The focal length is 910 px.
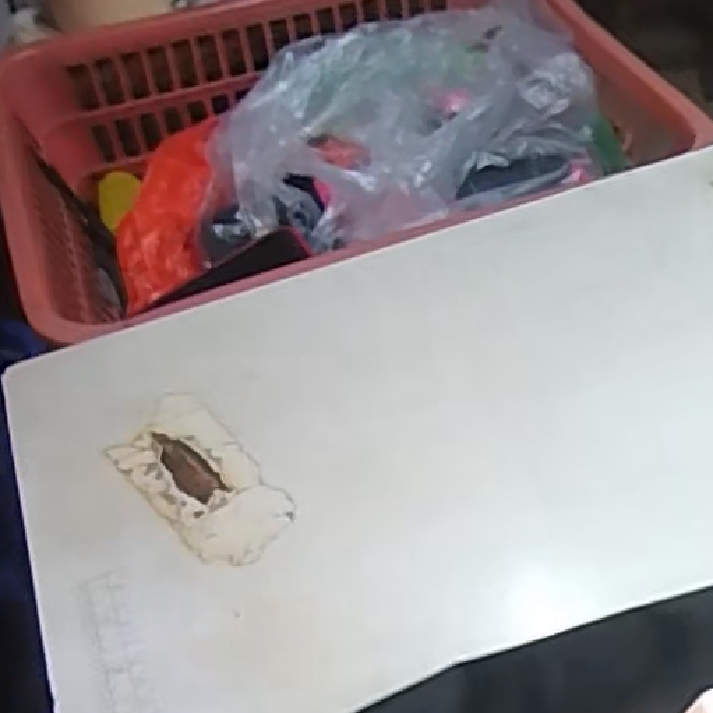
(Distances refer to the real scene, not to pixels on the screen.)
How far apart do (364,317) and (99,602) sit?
0.21 metres

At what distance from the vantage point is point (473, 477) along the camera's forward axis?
42.3 centimetres

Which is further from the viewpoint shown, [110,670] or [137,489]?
[137,489]

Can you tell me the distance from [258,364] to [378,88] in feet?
1.17

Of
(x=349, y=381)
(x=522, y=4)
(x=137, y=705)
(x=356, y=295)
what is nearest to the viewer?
(x=137, y=705)

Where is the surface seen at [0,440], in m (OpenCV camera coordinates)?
(-0.343, 0.081, 0.890)

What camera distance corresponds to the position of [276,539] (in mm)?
409

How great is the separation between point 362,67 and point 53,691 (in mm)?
548

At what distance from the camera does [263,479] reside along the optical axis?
43.7 cm

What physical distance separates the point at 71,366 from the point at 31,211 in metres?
0.18

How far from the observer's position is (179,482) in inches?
17.34

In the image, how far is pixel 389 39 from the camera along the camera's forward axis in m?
0.76

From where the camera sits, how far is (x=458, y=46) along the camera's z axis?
0.80 meters

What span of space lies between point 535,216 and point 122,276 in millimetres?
327

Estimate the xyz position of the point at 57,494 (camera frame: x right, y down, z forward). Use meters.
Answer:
(-0.144, 0.067, 0.442)

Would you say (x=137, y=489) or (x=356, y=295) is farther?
(x=356, y=295)

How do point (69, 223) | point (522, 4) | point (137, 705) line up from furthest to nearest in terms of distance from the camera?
point (522, 4)
point (69, 223)
point (137, 705)

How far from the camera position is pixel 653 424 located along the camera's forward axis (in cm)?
43.7

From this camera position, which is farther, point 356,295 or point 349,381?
point 356,295

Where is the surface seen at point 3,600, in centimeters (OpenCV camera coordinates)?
(-37.6, 26.0, 97.1)

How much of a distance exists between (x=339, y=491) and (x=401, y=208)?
0.32 metres

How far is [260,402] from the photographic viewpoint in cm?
47.0

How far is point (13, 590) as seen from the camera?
0.97m
